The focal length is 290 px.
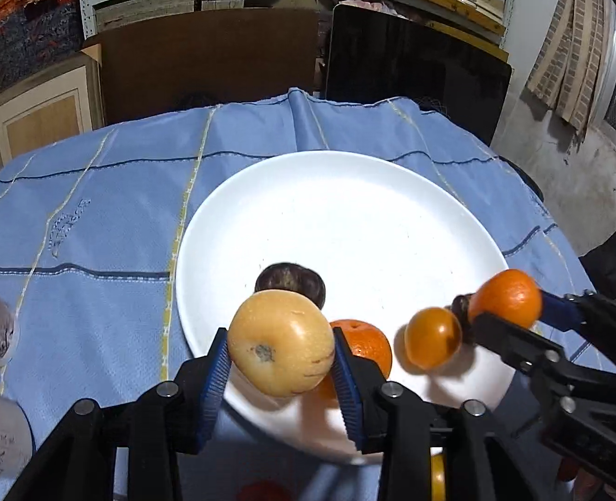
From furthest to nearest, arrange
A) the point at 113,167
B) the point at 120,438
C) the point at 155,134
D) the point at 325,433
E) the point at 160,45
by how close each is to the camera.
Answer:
the point at 160,45 > the point at 155,134 > the point at 113,167 > the point at 325,433 > the point at 120,438

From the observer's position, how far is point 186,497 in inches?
3.95

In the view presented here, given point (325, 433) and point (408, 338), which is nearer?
point (325, 433)

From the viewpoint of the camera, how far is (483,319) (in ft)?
0.39

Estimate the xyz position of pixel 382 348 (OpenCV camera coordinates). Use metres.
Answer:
(0.038, 0.048, 0.132)

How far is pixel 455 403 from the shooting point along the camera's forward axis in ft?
0.48

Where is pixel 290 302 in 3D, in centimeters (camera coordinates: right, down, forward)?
(-0.6, 1.9, 10.3)

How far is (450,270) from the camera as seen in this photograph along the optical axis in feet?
0.74

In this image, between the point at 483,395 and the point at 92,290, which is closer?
the point at 483,395

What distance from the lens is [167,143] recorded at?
0.31m

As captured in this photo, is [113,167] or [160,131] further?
[160,131]

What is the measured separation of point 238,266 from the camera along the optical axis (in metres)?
0.19

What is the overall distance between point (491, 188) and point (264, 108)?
13.74 inches

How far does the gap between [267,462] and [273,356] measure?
0.09 m

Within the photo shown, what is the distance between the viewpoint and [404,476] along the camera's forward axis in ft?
0.15

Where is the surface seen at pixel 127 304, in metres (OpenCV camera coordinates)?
(-0.128, 0.037, 0.171)

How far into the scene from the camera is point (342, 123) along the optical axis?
37.8cm

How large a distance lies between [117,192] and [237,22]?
0.92 m

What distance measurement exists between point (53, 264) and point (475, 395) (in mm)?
344

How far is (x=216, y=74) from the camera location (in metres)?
0.88

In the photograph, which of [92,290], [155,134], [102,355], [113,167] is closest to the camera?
[102,355]

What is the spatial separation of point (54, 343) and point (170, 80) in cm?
103.9

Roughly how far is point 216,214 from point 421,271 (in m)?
0.17
